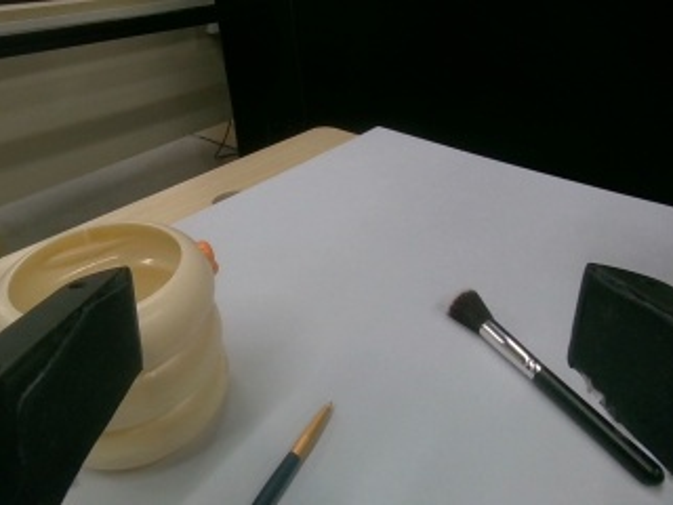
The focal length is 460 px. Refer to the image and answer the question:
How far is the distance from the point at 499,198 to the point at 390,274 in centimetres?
17.8

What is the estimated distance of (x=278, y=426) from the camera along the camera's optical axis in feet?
0.832

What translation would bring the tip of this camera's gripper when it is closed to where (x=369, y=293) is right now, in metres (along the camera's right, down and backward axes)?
(0.021, 0.024, -0.236)

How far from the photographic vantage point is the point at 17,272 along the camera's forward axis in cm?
20.5

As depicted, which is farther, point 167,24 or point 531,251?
point 167,24

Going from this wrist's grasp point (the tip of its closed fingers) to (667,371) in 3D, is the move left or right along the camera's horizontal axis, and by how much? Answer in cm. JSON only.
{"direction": "right", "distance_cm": 4.7}

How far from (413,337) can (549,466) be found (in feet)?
0.351

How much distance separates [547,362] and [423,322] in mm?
81

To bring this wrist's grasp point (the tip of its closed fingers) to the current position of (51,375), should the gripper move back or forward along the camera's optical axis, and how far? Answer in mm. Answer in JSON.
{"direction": "back", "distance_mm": 52}

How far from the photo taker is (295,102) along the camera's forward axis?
1.498 metres

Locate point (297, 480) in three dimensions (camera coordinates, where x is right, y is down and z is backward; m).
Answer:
(-0.020, 0.116, -0.229)

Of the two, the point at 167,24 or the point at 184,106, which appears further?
the point at 184,106

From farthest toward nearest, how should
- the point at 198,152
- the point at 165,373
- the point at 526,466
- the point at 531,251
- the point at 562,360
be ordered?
the point at 198,152, the point at 531,251, the point at 562,360, the point at 526,466, the point at 165,373

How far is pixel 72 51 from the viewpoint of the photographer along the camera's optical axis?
4.249ft

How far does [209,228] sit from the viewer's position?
0.419m

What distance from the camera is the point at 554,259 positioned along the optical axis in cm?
39.2

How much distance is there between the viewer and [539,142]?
947 mm

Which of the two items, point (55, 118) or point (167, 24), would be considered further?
point (55, 118)

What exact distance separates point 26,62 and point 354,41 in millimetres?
907

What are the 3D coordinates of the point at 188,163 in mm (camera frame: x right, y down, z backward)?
(-654, -394, -1972)

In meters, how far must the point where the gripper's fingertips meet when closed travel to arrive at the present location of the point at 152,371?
0.130

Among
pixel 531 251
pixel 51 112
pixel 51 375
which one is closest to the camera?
pixel 51 375

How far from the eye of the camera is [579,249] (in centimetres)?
40.5

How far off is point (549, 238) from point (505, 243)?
1.62 inches

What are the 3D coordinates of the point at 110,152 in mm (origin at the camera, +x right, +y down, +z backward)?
(-768, -340, -1502)

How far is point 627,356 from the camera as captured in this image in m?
0.078

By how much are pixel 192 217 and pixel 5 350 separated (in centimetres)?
39.0
